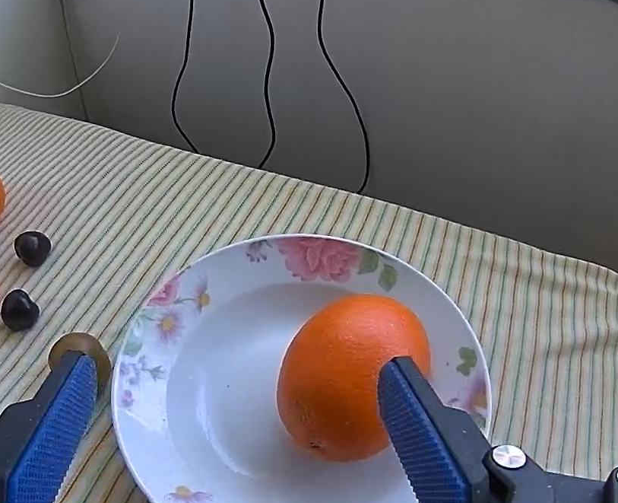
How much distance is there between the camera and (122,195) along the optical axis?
32.1 cm

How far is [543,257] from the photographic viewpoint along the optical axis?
305 mm

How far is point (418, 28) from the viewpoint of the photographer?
1.277 feet

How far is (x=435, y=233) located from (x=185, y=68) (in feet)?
1.088

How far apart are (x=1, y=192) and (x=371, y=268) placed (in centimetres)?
26.1

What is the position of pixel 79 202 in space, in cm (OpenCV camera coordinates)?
(-16.8, -3.6, 31.3)

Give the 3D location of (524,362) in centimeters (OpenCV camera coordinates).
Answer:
(12.9, 6.5, 25.1)

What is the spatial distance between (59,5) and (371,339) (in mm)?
582

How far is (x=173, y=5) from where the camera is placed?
0.434 meters

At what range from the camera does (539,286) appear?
0.951ft

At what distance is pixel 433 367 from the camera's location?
0.737 ft

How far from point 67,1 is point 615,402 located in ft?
2.266

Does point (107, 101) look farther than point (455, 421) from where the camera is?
Yes

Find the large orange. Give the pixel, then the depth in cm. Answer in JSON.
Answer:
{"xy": [343, 383], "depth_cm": 17.2}

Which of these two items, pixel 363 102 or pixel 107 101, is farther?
pixel 107 101

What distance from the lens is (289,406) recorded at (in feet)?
0.592

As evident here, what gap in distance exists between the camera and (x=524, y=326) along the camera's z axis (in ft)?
0.878

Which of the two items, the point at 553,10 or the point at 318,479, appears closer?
the point at 318,479
